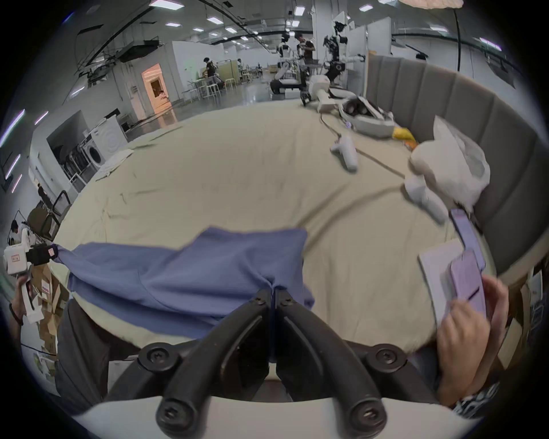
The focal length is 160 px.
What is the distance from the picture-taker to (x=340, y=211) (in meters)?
0.277

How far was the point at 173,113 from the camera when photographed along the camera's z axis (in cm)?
382.8

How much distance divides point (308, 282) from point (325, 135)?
0.457 meters

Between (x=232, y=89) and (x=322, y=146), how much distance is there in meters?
6.590

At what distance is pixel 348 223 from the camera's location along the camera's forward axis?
0.855 feet

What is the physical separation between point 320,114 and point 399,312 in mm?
755

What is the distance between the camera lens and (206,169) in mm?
396

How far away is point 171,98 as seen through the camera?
4.737m

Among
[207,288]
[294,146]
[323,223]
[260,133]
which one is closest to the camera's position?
[207,288]

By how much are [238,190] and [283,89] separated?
3866 millimetres

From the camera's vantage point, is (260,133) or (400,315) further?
(260,133)

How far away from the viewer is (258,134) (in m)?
0.502

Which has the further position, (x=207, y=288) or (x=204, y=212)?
(x=204, y=212)

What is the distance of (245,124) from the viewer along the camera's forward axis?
584mm

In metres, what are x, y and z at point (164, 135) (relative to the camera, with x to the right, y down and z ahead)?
(-0.630, -0.485, 0.705)

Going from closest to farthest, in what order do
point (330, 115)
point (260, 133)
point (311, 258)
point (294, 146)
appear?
point (311, 258) → point (294, 146) → point (260, 133) → point (330, 115)

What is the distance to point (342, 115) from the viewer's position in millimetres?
516

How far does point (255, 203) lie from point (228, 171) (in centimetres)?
13.8

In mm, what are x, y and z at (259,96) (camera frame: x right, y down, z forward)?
(-365, -2992, 3182)

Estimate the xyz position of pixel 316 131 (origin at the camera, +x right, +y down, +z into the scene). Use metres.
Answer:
(0.141, -0.301, 0.489)

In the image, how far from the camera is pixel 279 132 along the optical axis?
49.8cm

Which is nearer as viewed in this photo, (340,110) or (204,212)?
(204,212)

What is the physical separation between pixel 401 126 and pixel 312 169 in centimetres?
58.6
